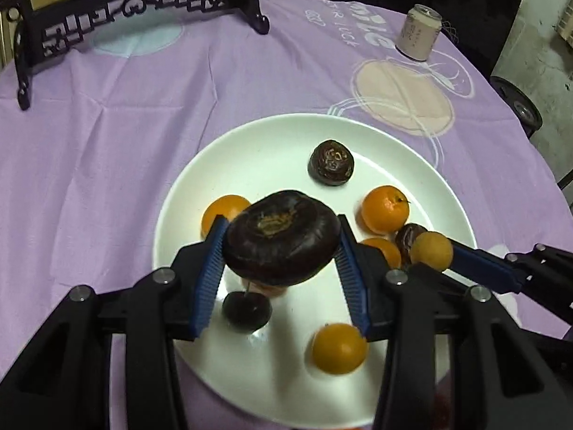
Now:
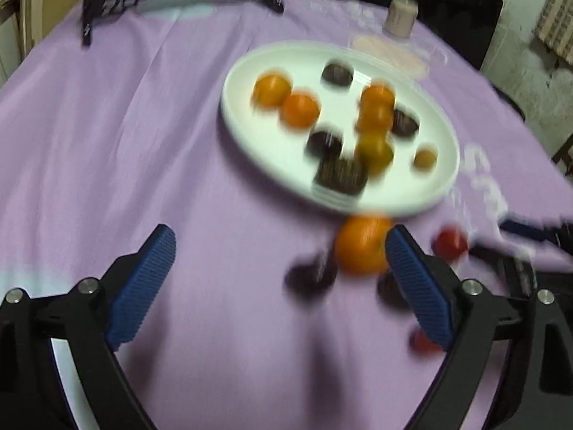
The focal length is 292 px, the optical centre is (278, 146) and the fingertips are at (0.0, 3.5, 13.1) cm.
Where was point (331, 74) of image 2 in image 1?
[322, 165]
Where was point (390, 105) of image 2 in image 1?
[401, 225]
